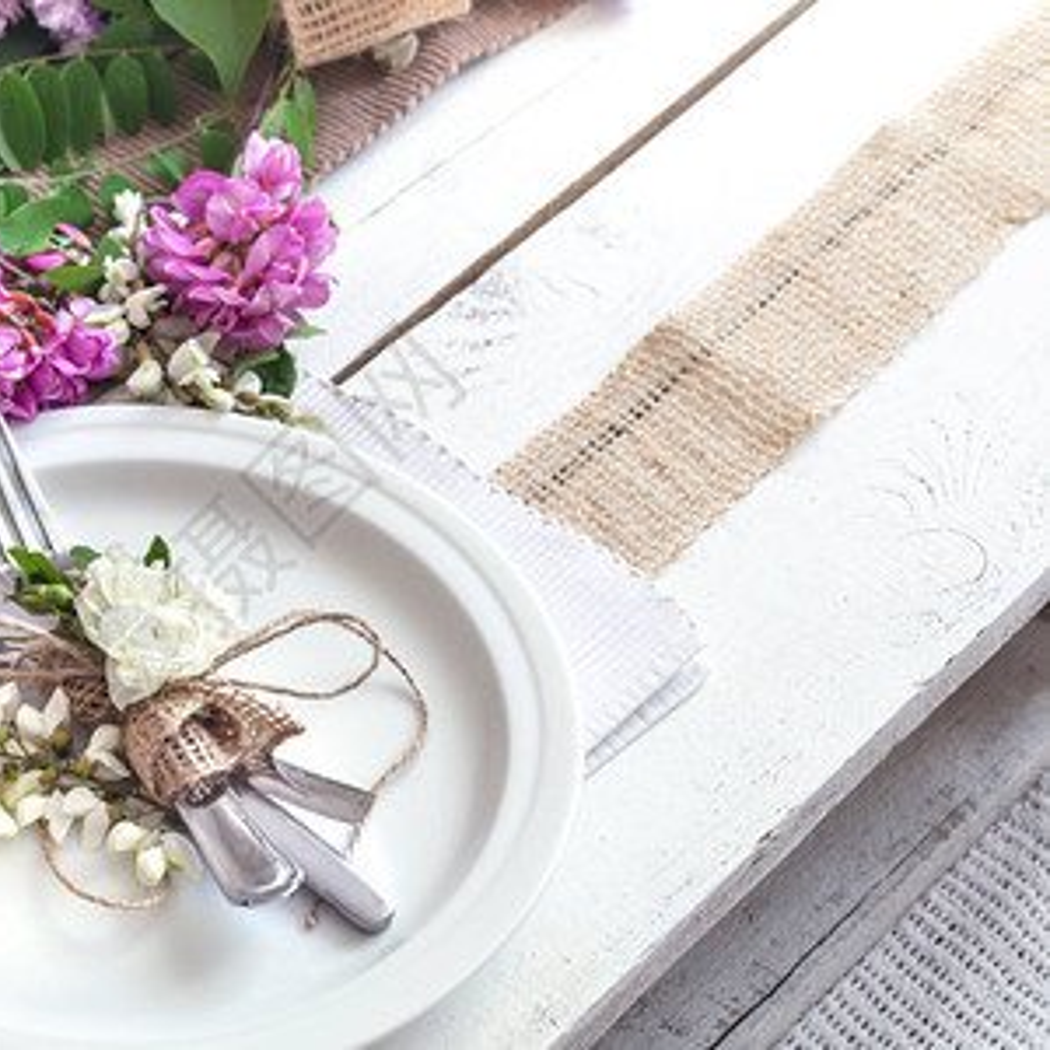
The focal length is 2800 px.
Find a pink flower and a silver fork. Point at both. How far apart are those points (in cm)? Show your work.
Pink flower: pixel (243, 250), depth ≈ 85.3 cm
Silver fork: pixel (36, 526), depth ≈ 81.2 cm
Offset across the image ≈ 10.3 cm
Depth offset = 85.3 - 81.2 = 4.1 cm
Straight-line distance = sqrt(offset across the image^2 + depth offset^2) = sqrt(10.3^2 + 4.1^2) = 11.1 cm
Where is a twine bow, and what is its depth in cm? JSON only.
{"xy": [176, 715], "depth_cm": 73.8}
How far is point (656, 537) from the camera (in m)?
0.835
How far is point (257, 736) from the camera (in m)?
0.744
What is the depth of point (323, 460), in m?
0.821
